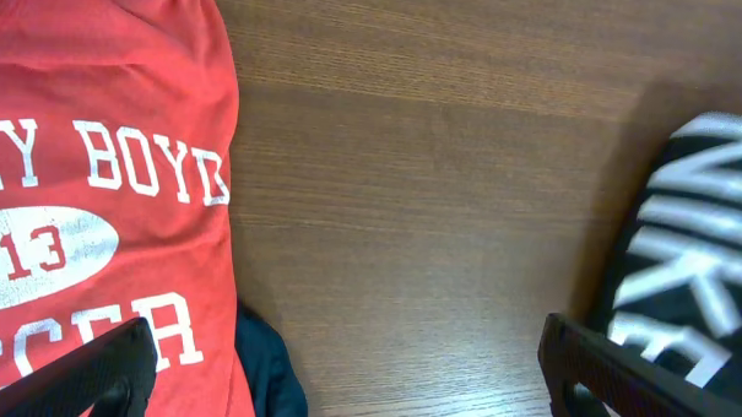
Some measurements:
Input: If the gripper were to line up with the black garment at (274, 385), would it shift left or right?
Output: left
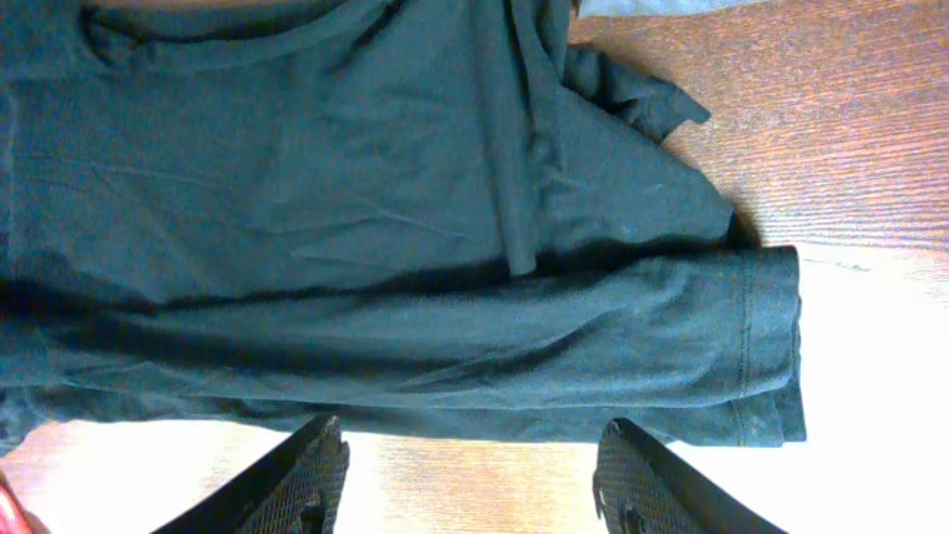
Input: If the gripper were to line up with the black garment at (353, 217), would it shift left or right?
Output: left
